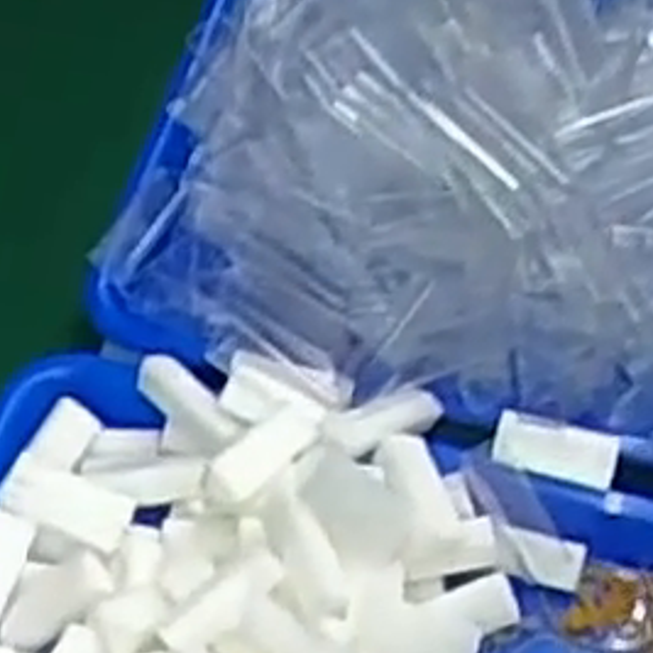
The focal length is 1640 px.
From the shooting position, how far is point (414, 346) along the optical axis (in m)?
0.605

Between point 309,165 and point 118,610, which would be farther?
point 309,165

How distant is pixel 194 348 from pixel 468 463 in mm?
121

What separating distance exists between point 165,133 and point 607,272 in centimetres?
19.7

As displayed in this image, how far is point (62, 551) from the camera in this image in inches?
23.36

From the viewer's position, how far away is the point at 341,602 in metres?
0.558

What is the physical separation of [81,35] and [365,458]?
3.658 ft

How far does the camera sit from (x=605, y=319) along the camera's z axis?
616 millimetres

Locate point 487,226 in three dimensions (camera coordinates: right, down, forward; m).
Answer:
(0.059, -0.037, 0.599)

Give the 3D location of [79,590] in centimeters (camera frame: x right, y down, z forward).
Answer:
(-8.8, 9.5, 58.7)

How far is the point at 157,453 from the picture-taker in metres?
0.612

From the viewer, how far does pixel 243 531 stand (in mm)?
567

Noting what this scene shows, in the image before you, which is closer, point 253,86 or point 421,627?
point 421,627

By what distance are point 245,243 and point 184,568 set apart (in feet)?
0.457

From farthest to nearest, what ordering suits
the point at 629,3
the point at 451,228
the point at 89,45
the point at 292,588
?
the point at 89,45 → the point at 629,3 → the point at 451,228 → the point at 292,588

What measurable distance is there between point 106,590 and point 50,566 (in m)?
0.023

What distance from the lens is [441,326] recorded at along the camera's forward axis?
604 mm

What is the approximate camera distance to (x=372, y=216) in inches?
24.09

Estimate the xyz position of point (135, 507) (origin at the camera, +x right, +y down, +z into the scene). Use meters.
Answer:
(-0.070, 0.066, 0.601)

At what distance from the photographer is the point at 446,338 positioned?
0.607 meters

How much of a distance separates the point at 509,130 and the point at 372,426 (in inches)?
4.82

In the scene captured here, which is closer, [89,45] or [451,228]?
[451,228]

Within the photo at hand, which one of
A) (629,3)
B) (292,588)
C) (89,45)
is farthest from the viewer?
(89,45)
